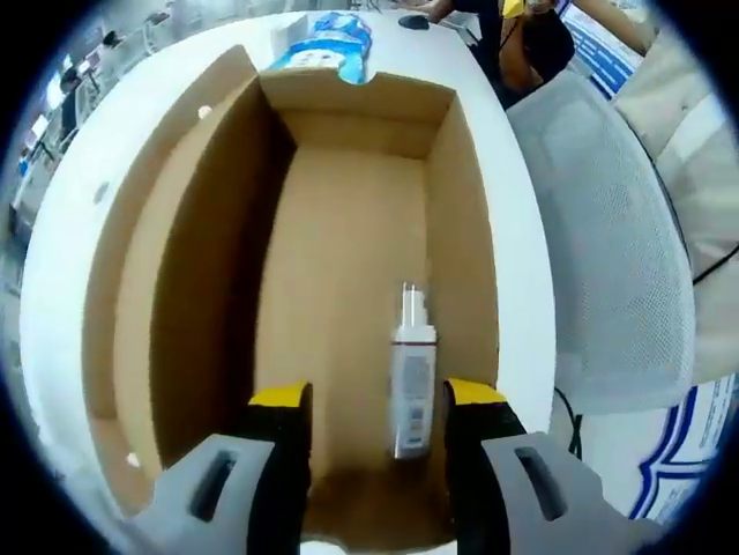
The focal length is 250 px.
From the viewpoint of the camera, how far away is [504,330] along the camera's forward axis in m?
0.190

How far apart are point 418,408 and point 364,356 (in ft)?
0.174

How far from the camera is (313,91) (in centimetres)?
14.3

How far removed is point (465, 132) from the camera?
130 mm

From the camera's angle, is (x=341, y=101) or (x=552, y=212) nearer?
(x=341, y=101)

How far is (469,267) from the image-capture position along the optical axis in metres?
0.125

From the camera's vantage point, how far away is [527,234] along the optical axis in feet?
0.735

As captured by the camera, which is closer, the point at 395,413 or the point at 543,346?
the point at 395,413

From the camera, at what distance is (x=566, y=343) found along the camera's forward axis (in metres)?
0.215

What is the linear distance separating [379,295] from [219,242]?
0.383 feet

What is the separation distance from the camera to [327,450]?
5.55 inches

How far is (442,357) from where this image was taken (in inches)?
5.63

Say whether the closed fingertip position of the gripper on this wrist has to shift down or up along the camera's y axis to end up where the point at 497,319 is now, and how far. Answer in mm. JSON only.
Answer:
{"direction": "up", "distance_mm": 31}

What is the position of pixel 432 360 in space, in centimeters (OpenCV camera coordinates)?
(3.4, 5.4, 14.5)

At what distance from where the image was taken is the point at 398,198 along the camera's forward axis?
0.205 meters

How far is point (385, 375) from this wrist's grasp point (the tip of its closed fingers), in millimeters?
45

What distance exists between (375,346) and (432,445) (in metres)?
0.083

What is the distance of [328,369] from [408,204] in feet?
0.485

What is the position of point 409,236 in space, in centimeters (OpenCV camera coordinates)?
(2.5, -3.1, 19.6)

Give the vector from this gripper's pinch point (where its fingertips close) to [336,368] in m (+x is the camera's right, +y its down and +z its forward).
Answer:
(-0.027, 0.014, 0.035)

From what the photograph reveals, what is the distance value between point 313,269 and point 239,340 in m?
0.076

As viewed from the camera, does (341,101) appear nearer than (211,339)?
No

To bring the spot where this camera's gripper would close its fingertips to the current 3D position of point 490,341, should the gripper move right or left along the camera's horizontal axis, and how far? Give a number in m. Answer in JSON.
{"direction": "right", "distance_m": 0.052}

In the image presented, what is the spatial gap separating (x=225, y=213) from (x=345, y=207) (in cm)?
9.6

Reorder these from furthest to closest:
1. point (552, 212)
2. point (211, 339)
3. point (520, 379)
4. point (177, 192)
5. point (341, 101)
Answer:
1. point (552, 212)
2. point (520, 379)
3. point (341, 101)
4. point (211, 339)
5. point (177, 192)

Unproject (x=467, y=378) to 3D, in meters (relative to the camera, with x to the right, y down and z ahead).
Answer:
(0.046, 0.053, 0.112)

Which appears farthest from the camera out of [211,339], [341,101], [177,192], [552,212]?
[552,212]
